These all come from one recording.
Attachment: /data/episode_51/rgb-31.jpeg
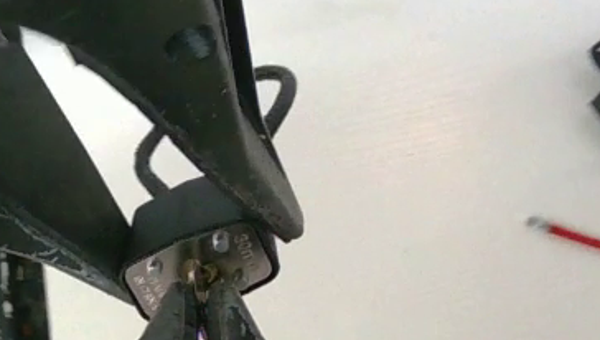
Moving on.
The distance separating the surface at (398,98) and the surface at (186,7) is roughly 0.411 m.
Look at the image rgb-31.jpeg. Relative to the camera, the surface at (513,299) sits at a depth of 0.434 m.
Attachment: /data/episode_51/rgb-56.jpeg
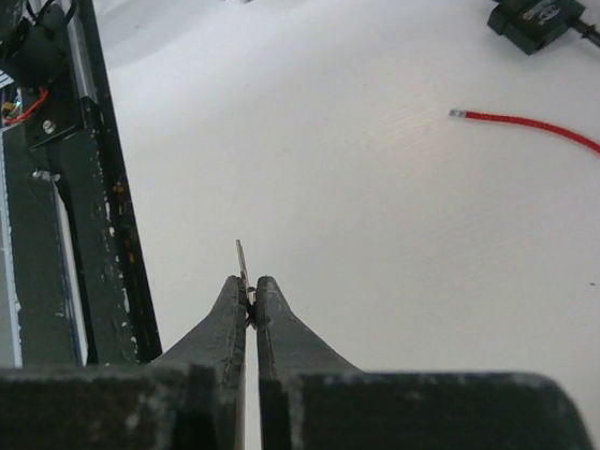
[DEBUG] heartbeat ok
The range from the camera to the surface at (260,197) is 0.425 m.
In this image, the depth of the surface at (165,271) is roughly 0.420 m.
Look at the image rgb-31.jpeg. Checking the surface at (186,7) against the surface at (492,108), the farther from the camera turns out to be the surface at (492,108).
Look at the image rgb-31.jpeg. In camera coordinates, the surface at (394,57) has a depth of 0.509 m.
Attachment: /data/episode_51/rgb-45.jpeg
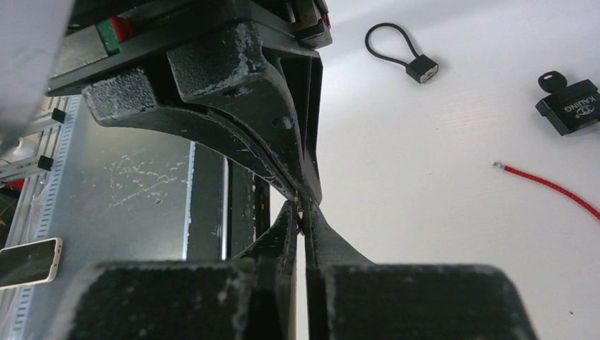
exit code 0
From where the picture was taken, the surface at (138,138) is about 0.604 m away.
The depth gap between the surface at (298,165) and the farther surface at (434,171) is 0.262 m.
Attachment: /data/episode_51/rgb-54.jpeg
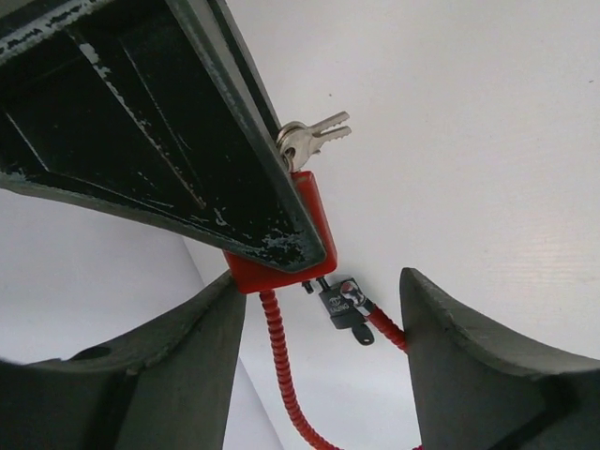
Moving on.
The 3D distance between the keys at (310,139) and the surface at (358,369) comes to 0.449 m.
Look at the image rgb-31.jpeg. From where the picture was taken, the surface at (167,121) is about 0.114 m away.
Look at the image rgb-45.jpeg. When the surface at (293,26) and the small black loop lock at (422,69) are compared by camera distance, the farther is the small black loop lock at (422,69).
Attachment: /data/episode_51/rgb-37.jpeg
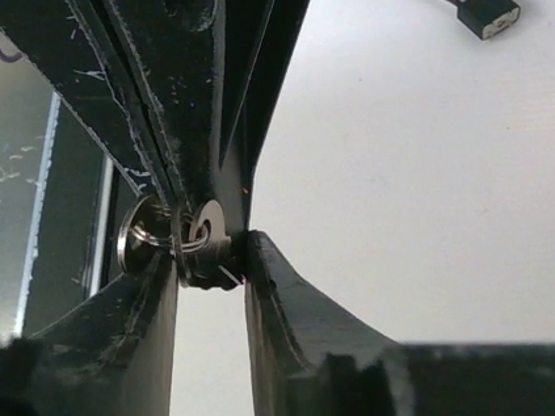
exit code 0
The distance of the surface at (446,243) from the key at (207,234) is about 0.317 m.
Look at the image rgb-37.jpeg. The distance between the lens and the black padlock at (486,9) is 0.441 m.
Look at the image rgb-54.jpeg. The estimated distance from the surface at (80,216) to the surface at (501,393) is 0.605 m.
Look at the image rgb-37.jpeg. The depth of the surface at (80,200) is 0.497 m.
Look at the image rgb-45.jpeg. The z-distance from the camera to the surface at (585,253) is 0.318 m.
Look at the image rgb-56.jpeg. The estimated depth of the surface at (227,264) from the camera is 0.410 m.
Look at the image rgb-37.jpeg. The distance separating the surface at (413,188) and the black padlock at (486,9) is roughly 0.148 m.
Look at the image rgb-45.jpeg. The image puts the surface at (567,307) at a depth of 0.309 m.
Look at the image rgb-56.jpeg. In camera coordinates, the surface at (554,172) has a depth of 0.380 m.
